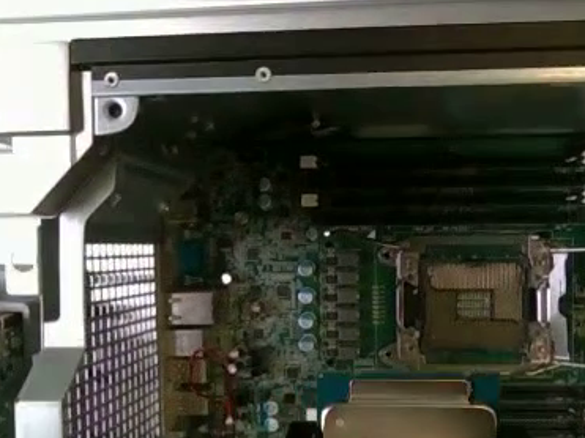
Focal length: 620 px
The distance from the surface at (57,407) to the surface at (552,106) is 229 mm.
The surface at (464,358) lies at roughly 327 mm from the camera.
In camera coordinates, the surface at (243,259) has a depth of 355 mm.
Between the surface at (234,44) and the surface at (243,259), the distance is 171 mm.
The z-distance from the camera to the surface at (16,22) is 409 mm.
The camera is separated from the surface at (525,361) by 320 mm.
